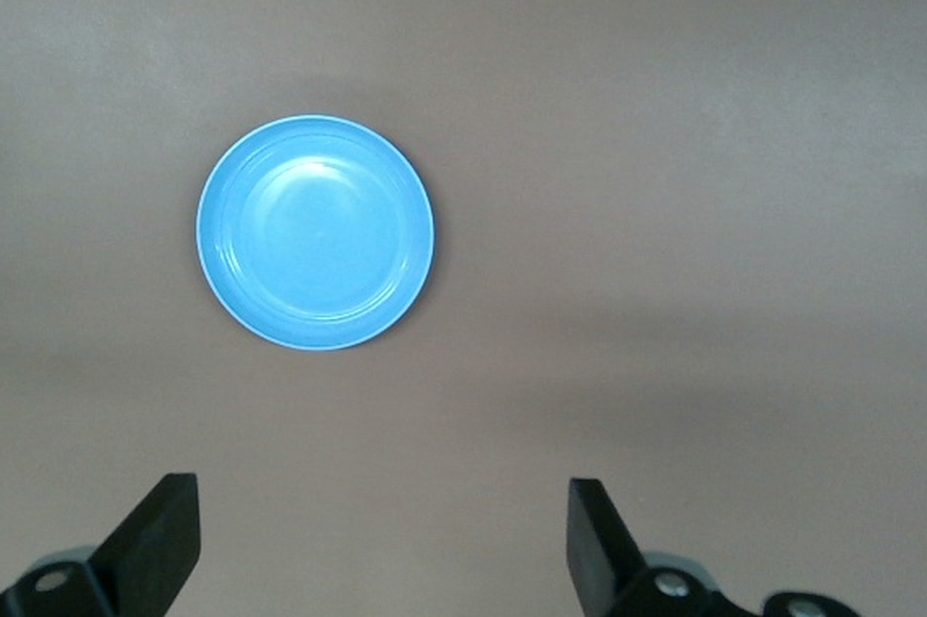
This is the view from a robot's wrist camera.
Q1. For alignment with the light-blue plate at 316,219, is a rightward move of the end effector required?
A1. No.

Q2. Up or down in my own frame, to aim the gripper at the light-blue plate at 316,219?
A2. up

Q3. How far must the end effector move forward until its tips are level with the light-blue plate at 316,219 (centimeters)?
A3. 38.8

